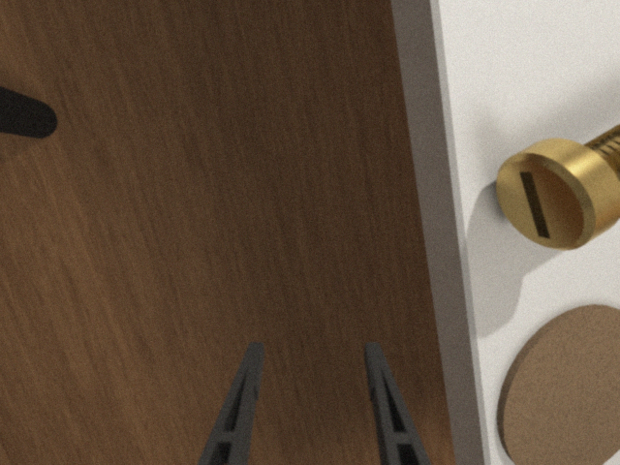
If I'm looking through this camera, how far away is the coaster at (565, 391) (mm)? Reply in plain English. Approximately 164 millimeters.
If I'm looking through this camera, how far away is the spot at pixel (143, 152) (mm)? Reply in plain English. Approximately 930 millimeters.
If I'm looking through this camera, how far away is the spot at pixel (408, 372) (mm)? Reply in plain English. Approximately 1259 millimeters.
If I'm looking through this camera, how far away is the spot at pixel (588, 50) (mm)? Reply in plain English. Approximately 140 millimeters.
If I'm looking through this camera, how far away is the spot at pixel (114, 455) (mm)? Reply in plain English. Approximately 1051 millimeters.
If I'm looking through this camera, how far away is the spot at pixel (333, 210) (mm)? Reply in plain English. Approximately 1086 millimeters.
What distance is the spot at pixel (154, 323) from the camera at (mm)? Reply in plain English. Somewhere near 1013 millimeters.
